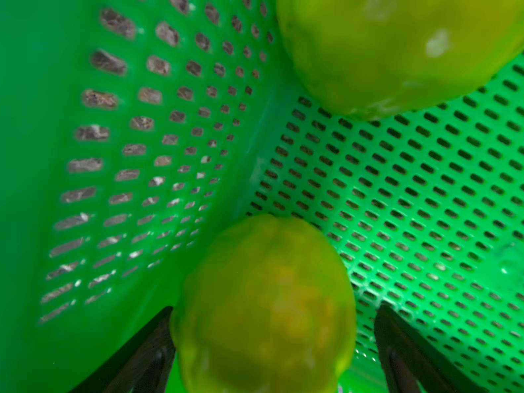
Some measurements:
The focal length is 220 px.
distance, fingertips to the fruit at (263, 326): 2.4 cm
